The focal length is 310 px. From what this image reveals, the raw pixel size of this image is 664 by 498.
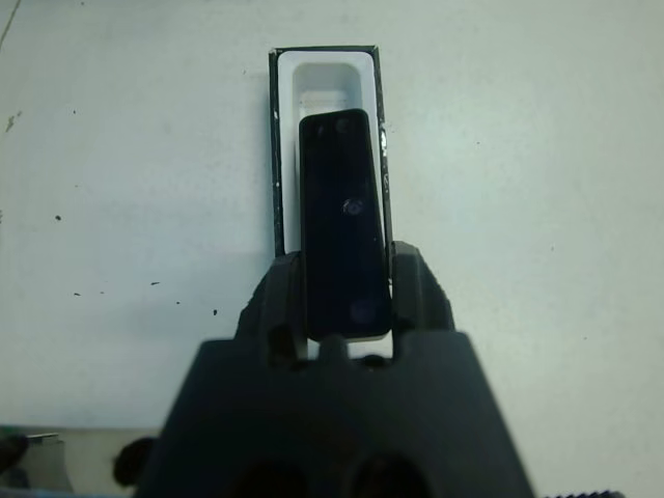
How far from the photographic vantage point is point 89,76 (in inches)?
6.03

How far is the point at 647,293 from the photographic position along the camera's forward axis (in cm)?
15.1

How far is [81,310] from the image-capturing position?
0.140m

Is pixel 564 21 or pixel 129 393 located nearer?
pixel 129 393

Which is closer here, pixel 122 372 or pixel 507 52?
pixel 122 372

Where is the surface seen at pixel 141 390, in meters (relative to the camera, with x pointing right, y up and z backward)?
(-0.090, -0.056, -0.137)

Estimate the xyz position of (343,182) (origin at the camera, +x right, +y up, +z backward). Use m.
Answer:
(0.000, 0.031, -0.112)

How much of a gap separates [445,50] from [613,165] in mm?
107

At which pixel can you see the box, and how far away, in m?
[328, 58], 0.137 m

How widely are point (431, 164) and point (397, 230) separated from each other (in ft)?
0.127

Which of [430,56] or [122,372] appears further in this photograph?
[430,56]

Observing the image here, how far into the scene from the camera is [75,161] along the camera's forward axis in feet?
0.486

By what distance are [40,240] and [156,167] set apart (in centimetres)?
6.4

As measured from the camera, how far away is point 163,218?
0.481 feet

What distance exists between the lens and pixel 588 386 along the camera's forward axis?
14.6cm

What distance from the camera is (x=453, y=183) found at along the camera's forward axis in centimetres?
15.5

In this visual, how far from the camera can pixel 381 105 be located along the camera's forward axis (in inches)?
5.37

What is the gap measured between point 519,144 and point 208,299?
17.2 centimetres
